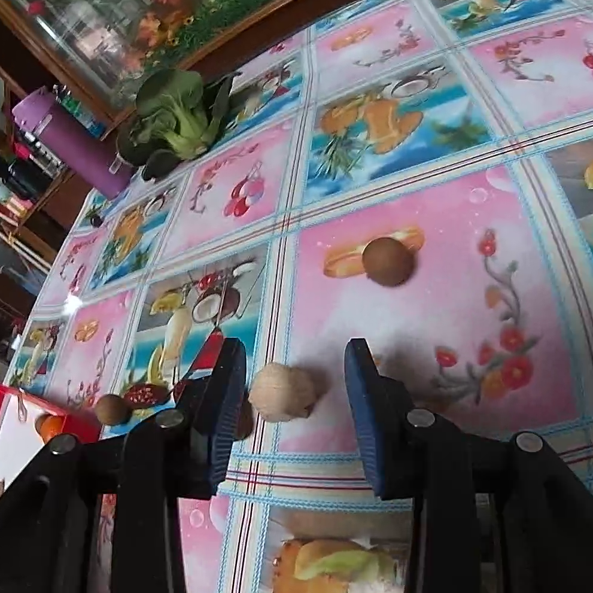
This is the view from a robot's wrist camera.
If the purple thermos bottle at pixel <40, 116> is pushed straight away from the brown round fruit at pixel <386, 259>, which way does the purple thermos bottle at pixel <40, 116> slide in the image, right or left?
Answer:
left
Which would a tape measure from the camera show a smaller reading for, the purple thermos bottle at pixel <40, 116> or the brown round fruit at pixel <386, 259>?
Answer:
the brown round fruit
If the purple thermos bottle at pixel <40, 116> is dragged toward the brown round fruit at pixel <386, 259>, which side of the purple thermos bottle at pixel <40, 116> leads, left or right?
Answer:
right
If a grayscale depth render shows close things white and distant things black, which would be whiter, the brown round fruit at pixel <386, 259> or the purple thermos bottle at pixel <40, 116>?
Answer:
the brown round fruit
